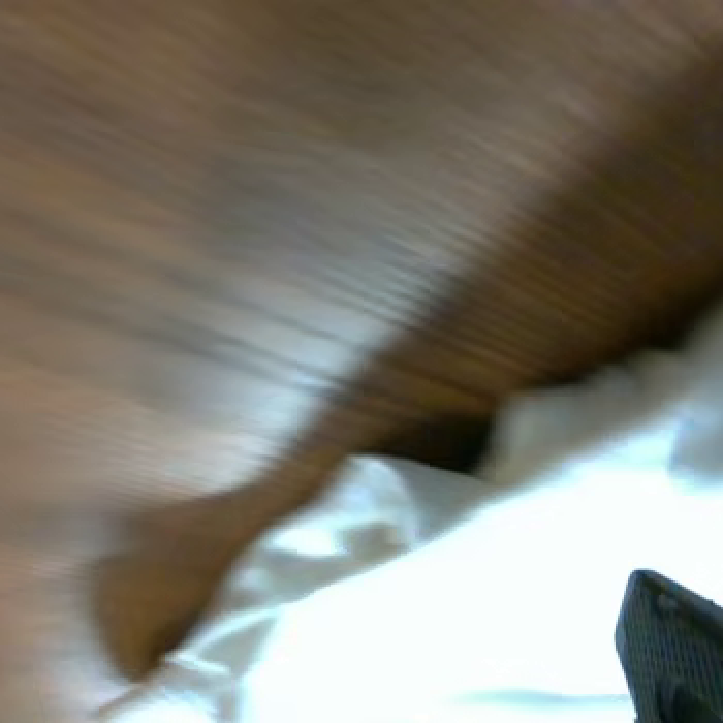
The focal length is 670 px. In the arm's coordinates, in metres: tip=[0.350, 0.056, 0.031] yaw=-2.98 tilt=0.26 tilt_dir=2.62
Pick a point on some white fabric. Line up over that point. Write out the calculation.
White fabric: at (511, 567)
Where the gripper would land: (251, 422)
Error right in the image: about 0.049 m
Error up in the image: about -0.027 m
Image right, in the arm's axes = (cos(yaw), sin(yaw)) = (cos(-2.98), sin(-2.98)) = (-0.987, -0.161)
Image up, in the arm's axes = (-sin(yaw), cos(yaw)) = (0.161, -0.987)
Move = error right * image right + error up * image up = 0.049 * (-0.987, -0.161) + (-0.027) * (0.161, -0.987) = (-0.053, 0.019) m
Target = tip + move = (0.350, 0.056) + (-0.053, 0.019) = (0.297, 0.075) m
Distance to move = sqrt((-0.053)^2 + 0.019^2) = 0.056 m
Lined up before moving (within 0.02 m)? 0.056 >= 0.02, so no
